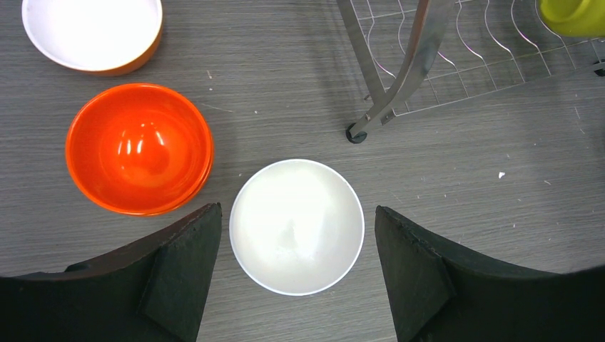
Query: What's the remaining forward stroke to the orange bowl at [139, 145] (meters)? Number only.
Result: 0.115
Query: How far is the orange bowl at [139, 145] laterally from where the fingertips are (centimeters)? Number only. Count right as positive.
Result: -14.5
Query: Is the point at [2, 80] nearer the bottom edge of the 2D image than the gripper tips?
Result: no
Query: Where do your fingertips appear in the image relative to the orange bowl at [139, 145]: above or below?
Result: below
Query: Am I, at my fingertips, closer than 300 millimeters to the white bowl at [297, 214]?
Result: yes
